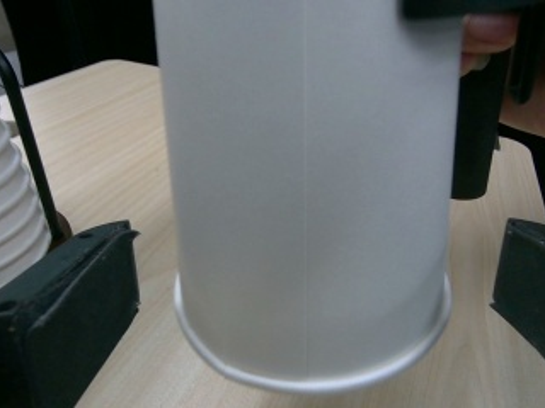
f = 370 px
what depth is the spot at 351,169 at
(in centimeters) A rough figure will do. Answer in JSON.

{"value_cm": 7}

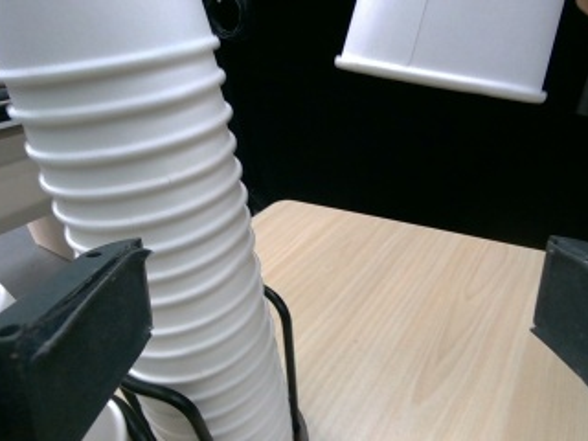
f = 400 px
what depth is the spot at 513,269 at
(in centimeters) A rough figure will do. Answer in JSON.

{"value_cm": 45}

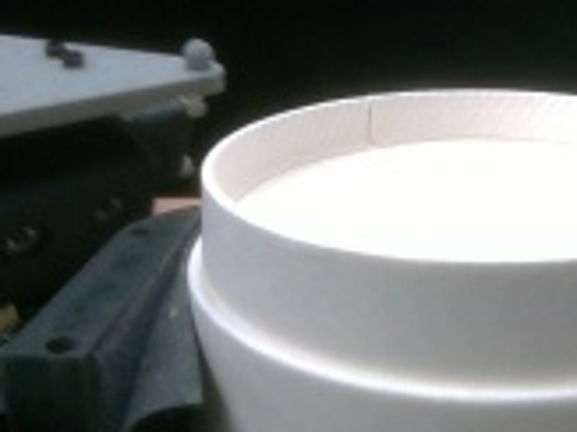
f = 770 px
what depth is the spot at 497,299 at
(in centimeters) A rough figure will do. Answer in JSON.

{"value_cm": 6}

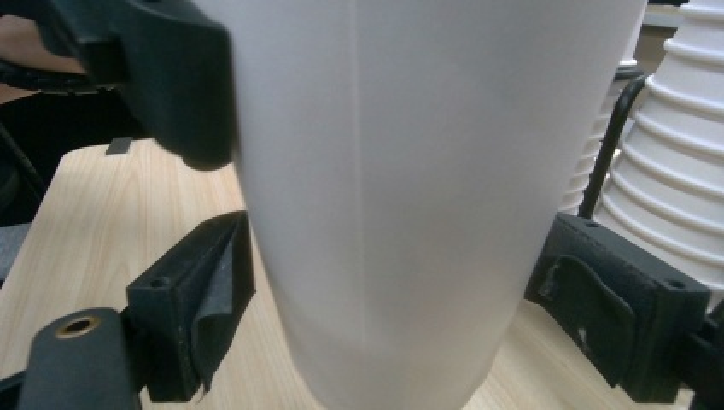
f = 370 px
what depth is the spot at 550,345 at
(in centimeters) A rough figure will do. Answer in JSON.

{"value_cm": 20}

